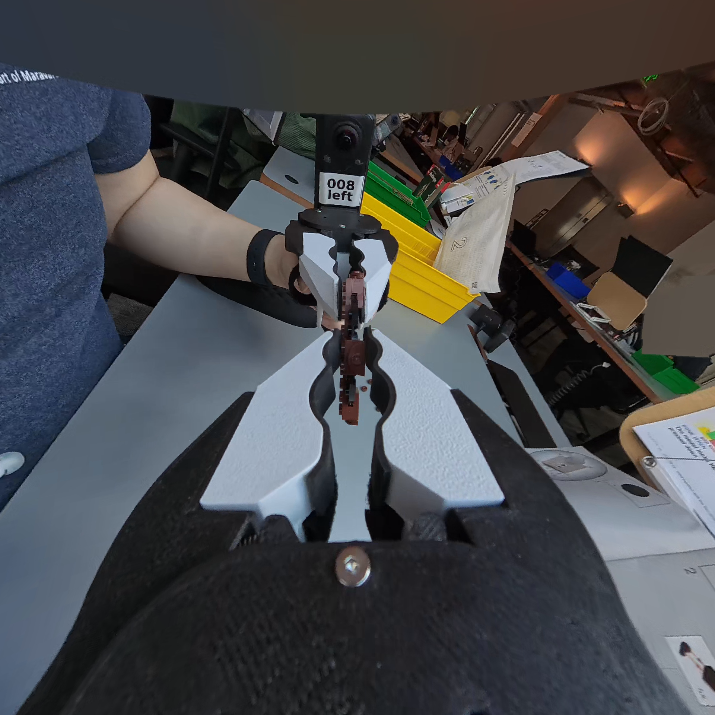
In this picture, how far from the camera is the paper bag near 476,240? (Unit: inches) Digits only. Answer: 24.5
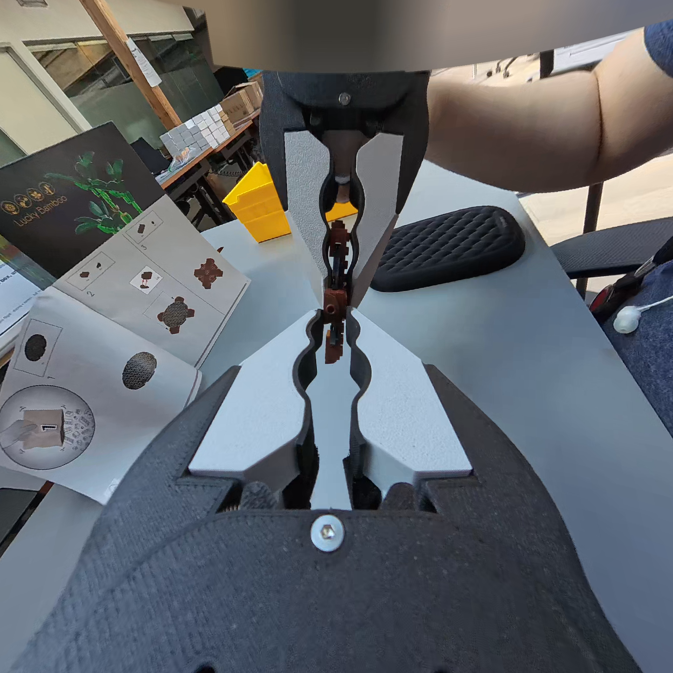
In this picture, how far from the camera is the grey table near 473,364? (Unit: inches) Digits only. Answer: 9.7
